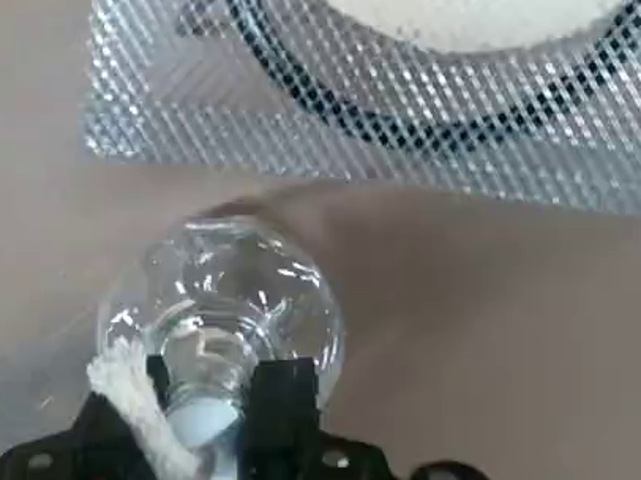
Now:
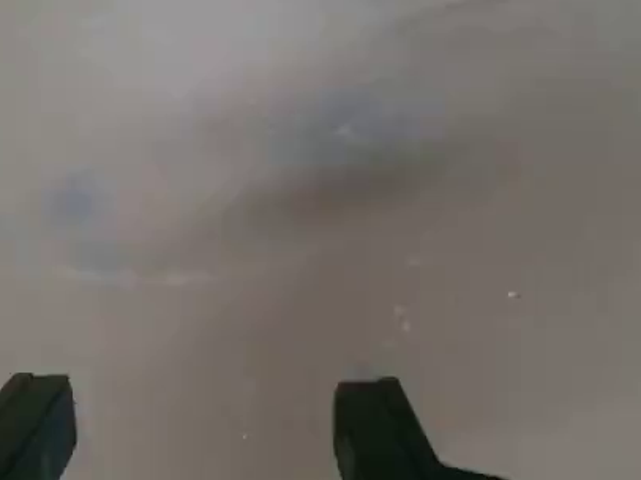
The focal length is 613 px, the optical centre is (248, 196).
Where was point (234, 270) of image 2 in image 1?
out of view
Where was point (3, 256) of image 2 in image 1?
out of view
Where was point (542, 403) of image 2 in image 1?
out of view
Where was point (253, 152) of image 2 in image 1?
out of view
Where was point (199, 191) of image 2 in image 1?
out of view
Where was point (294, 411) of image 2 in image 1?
out of view
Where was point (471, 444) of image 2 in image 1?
out of view
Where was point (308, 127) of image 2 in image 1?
out of view
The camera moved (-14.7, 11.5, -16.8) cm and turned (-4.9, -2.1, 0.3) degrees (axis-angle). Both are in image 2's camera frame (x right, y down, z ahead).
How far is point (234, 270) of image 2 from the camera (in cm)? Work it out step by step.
Same point in image 1: out of view, so can't triangulate
Depth by eye ≈ 46.8 cm
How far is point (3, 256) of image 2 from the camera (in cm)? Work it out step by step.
Same point in image 1: out of view, so can't triangulate
Depth by eye ≈ 47.9 cm
